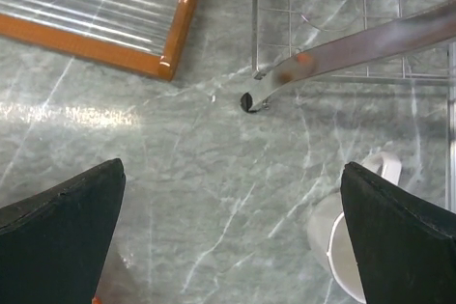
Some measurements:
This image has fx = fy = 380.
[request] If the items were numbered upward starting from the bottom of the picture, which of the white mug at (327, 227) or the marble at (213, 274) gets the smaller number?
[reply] the marble
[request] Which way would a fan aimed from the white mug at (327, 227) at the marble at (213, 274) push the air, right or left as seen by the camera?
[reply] left
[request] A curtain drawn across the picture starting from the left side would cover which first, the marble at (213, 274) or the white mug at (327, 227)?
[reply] the marble
